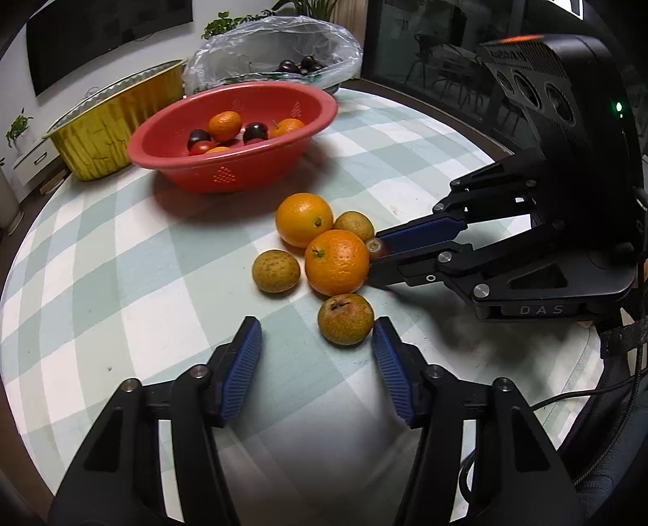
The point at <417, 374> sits 8 cm from the camera.
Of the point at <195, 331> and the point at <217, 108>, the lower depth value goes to the point at <195, 331>.
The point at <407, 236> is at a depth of 15 cm.
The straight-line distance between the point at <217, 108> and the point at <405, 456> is 36 cm.
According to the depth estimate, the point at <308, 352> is 13 cm from the camera.
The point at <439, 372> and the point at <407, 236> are 9 cm apart.
